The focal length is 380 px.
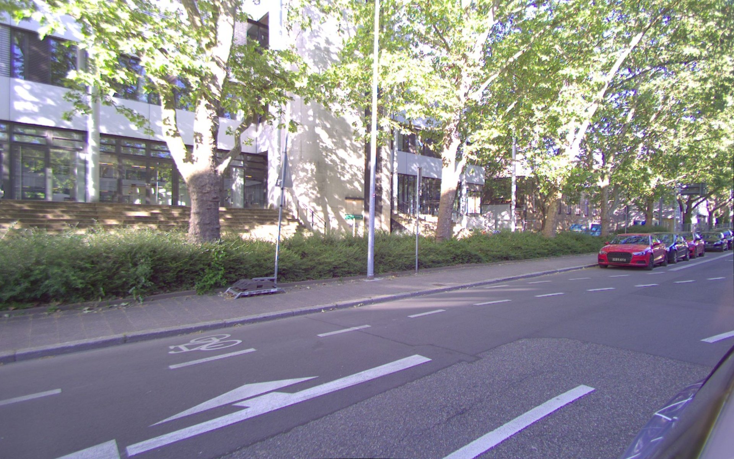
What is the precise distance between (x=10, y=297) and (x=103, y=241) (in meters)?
1.52

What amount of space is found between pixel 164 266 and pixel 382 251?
20.3 feet

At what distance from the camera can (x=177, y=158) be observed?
28.2 ft

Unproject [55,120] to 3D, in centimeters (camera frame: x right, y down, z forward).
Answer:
(-1315, -432, 1626)

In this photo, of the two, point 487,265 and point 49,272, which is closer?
point 49,272

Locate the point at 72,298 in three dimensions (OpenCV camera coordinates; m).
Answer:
(-4.95, 1.21, 6.50)

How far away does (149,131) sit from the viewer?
425 inches

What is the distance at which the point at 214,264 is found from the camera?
7.96m

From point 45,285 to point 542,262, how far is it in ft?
51.9

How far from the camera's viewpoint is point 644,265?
15.8 meters

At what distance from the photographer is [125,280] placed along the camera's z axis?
7.00 m

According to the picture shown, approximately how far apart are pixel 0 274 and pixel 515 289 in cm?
1023

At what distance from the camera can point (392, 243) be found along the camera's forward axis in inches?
496

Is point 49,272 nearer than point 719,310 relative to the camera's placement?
Yes

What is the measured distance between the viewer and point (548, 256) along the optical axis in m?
17.8

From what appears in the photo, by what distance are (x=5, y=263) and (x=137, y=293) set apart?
1.93 meters

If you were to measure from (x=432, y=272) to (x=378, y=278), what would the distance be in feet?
6.93

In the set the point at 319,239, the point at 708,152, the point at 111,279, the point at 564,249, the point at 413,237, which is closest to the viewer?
the point at 111,279

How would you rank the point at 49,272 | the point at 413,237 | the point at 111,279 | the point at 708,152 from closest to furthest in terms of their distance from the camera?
the point at 49,272 → the point at 111,279 → the point at 413,237 → the point at 708,152

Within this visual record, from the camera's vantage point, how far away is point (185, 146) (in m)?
8.74

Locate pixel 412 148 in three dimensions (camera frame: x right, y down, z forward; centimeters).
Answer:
(410, -604, 3101)

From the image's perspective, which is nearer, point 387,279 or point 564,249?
point 387,279

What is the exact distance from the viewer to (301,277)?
946 cm
